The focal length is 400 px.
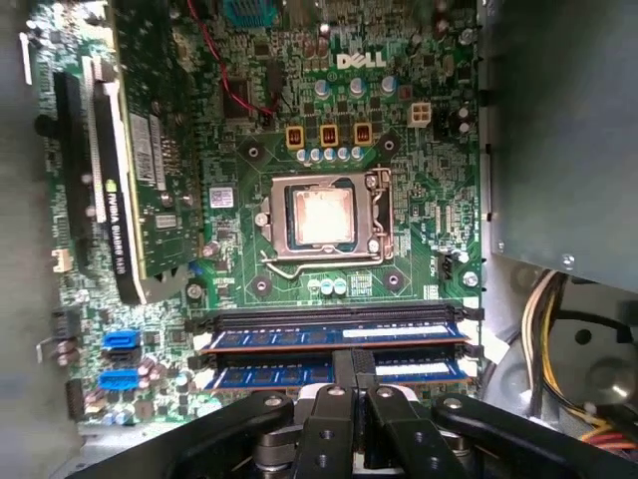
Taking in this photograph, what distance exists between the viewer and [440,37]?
0.687ft

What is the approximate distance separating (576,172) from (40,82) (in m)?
0.270

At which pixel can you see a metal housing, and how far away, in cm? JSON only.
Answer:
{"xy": [557, 129], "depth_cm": 15.9}

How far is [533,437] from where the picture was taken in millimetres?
91

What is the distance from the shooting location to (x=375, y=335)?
0.676 feet

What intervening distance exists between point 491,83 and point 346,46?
0.275 feet

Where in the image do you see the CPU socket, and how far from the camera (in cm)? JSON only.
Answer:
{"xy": [319, 217], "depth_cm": 21.7}

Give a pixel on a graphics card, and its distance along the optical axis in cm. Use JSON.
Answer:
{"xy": [120, 200], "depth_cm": 15.2}

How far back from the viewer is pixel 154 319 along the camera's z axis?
0.754 ft

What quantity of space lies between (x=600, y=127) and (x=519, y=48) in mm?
75

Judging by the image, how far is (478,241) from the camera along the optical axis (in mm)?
222

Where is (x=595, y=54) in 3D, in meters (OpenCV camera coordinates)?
(0.095, -0.065, 0.133)

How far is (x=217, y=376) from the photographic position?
0.211 meters

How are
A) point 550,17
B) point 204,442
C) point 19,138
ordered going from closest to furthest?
point 204,442, point 550,17, point 19,138

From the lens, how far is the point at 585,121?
141mm

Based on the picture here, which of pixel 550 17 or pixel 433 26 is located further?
pixel 433 26

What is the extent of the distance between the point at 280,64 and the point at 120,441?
0.818 feet

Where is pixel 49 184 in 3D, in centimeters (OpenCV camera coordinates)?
(-15.5, -3.4, 22.3)

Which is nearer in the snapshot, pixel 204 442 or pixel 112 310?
pixel 204 442

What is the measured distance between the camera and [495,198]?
22.2cm
